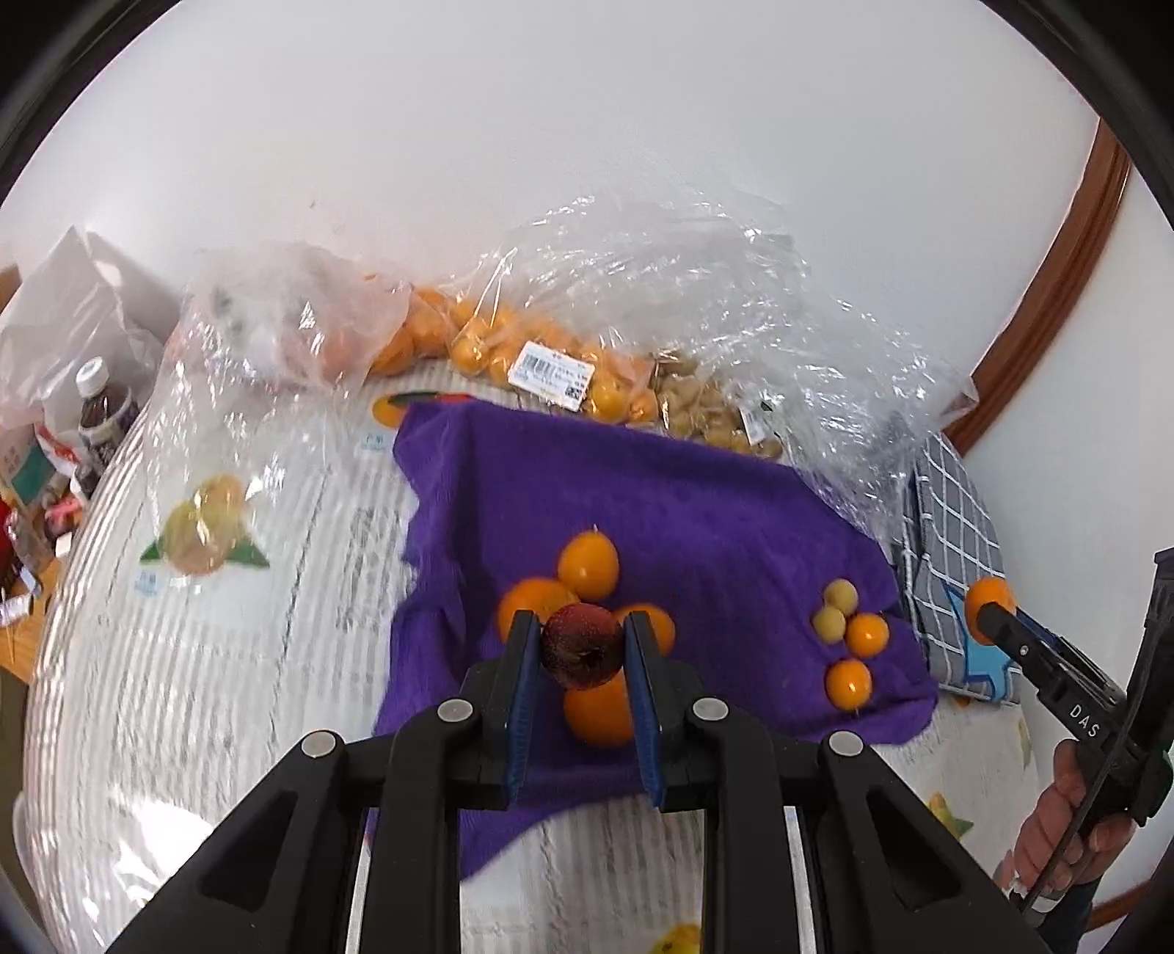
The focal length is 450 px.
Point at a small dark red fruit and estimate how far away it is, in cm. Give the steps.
Pixel: (580, 637)
Edges: (582, 603), (582, 689)
Size in pixels = 689 − 603 = 86 px
Physical size ≈ 2.3 cm
Depth = focal length × physical size ÷ size in pixels = 450 × 2.3 ÷ 86 = 12.0 cm
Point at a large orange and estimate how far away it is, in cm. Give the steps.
Pixel: (588, 561)
Edges: (568, 543), (614, 589)
Size in pixels = √((614 − 568)² + (589 − 543)²) = 65 px
Physical size ≈ 3.3 cm
Depth = focal length × physical size ÷ size in pixels = 450 × 3.3 ÷ 65 = 22.8 cm
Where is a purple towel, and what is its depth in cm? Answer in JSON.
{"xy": [727, 541], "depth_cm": 30.4}
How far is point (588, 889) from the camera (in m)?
0.150
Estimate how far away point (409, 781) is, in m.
0.058
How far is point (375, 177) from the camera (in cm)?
27.5
